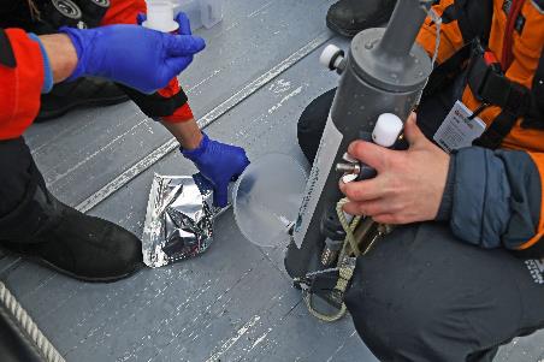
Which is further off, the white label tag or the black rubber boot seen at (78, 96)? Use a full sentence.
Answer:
From the camera's viewpoint, the farther of the white label tag and the black rubber boot seen at (78, 96) is the black rubber boot.
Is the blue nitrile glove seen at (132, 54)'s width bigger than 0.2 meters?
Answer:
No.
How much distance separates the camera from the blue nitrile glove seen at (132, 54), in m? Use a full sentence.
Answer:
Measured from the camera, the blue nitrile glove seen at (132, 54) is 1.08 meters away.
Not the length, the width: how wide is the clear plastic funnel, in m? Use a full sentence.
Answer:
To fit around the clear plastic funnel, the fingers should spread 0.16 meters.
